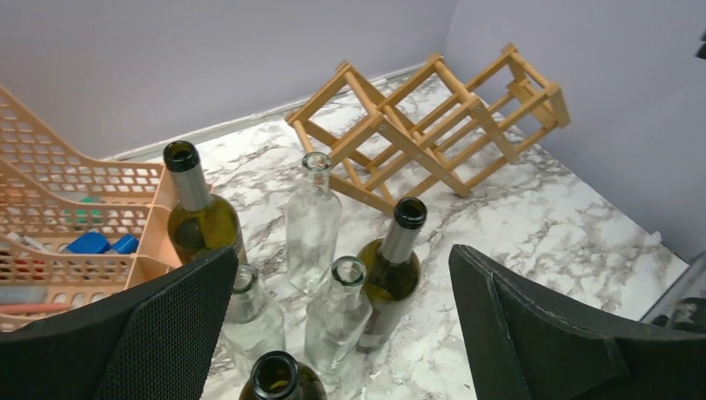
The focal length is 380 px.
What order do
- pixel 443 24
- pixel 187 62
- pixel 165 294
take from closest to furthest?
pixel 165 294 → pixel 187 62 → pixel 443 24

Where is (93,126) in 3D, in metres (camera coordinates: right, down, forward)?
(-0.436, -0.123, 0.638)

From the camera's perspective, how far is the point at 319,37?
77.6 cm

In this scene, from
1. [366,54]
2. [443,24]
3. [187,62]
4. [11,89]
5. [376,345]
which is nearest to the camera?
[376,345]

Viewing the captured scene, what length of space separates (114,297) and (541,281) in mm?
668

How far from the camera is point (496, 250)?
657mm

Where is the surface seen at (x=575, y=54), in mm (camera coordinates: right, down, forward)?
(457, -298, 761)

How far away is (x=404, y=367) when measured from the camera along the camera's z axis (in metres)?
0.515

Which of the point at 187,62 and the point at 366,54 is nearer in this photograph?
the point at 187,62

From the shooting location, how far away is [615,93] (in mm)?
726

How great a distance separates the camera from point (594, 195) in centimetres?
77.4

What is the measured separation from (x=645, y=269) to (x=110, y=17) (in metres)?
0.972

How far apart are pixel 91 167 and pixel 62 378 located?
2.038ft

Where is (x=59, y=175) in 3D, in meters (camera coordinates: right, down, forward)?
(-0.450, -0.037, 0.582)

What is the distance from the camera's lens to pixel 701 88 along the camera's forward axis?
61.8cm

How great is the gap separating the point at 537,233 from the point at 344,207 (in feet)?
1.192

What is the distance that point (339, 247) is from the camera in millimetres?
624

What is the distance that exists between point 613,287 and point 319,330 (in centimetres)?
55.9

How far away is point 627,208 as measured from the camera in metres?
0.791

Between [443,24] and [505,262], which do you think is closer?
[505,262]

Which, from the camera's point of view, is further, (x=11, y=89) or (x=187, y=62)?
(x=187, y=62)

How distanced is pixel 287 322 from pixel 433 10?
791mm

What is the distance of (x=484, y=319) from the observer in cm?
11.1
